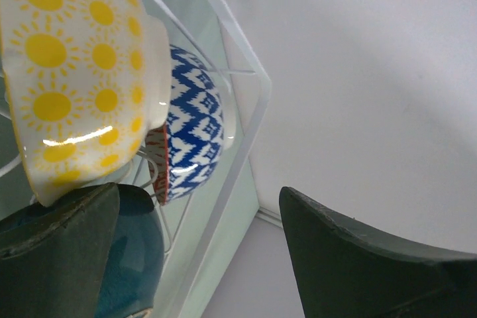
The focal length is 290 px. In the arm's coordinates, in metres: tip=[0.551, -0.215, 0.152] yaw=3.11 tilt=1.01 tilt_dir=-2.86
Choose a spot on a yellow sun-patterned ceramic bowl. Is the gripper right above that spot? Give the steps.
Yellow sun-patterned ceramic bowl: at (85, 50)
Where the gripper would land: (163, 178)
Error right in the picture ≈ -0.035 m
Error up in the picture ≈ 0.078 m
Picture right, in the arm's axes = (cos(yaw), sin(yaw)) = (cos(3.11), sin(3.11)) = (-1.000, 0.032)
Picture up, in the arm's axes = (-sin(yaw), cos(yaw)) = (-0.032, -1.000)
Move = error right · picture right + error up · picture up = -0.035 · (-1.000, 0.032) + 0.078 · (-0.032, -1.000) = (0.033, -0.079) m
New position = tip + move = (0.551, -0.215) + (0.033, -0.079) = (0.584, -0.294) m
Distance to move = √(0.033² + (-0.079)²) = 0.086 m
Lined up (within 0.02 m)? 0.086 ≥ 0.02, so no
